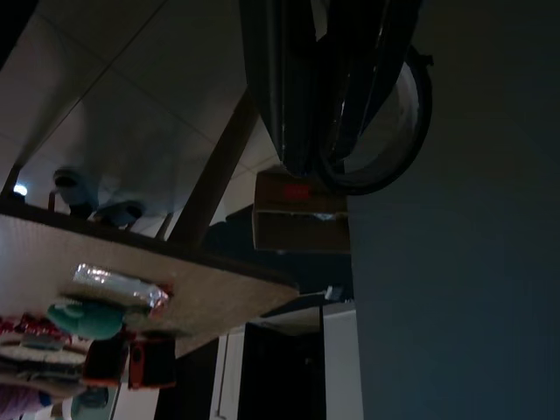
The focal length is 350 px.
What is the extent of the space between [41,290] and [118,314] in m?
0.105

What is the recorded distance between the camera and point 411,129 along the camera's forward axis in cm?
9.3

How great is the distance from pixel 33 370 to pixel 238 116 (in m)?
0.899

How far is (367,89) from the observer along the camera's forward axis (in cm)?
7.1

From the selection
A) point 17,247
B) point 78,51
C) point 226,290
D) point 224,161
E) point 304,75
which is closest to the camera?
point 304,75

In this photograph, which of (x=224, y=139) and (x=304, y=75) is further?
(x=224, y=139)

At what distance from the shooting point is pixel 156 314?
0.534 metres

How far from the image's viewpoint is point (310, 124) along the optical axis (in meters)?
0.077

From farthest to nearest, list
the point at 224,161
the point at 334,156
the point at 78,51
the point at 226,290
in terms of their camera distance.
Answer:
1. the point at 78,51
2. the point at 224,161
3. the point at 226,290
4. the point at 334,156

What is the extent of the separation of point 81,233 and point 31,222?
1.60 inches

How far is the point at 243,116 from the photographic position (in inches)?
27.92

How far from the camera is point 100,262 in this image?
38.3 centimetres

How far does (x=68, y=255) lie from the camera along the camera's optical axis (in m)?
0.368

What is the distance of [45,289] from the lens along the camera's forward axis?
0.448 metres

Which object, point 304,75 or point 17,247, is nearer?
point 304,75

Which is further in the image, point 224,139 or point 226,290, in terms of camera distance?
point 224,139

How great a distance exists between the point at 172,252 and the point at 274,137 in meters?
0.328

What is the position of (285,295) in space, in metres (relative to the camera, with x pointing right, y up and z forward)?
(0.009, -0.109, 0.492)

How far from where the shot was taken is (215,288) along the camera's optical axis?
1.507 ft

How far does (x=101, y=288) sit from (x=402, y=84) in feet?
1.503

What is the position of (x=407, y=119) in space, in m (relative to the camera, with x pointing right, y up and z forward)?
(0.035, 0.027, 0.095)

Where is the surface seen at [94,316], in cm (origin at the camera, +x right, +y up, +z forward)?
(-25.6, -13.7, 48.3)

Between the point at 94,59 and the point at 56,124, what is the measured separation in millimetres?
374
